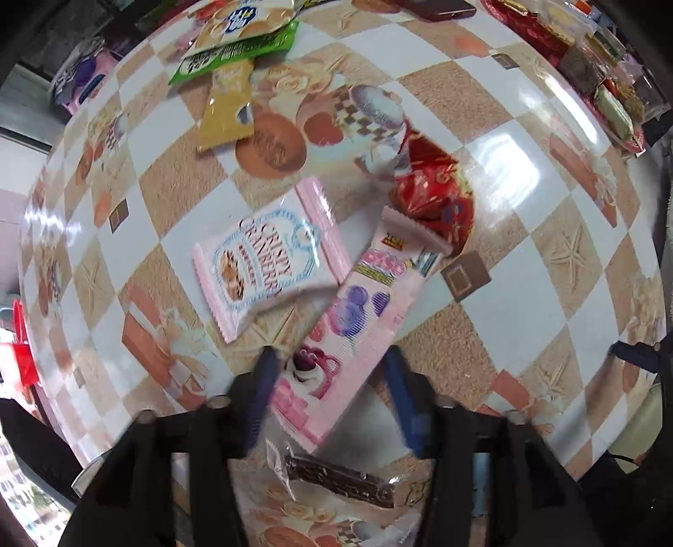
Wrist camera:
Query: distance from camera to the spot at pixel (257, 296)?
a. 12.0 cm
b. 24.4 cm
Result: a
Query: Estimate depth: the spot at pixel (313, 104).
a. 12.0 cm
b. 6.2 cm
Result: a
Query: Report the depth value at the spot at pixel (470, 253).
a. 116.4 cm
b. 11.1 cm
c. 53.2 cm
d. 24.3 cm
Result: b
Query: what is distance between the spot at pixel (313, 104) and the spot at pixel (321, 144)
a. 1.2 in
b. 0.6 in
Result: a
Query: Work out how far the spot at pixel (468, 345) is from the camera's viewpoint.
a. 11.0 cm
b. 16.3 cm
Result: a
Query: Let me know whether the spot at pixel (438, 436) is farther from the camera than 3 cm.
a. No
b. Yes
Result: b
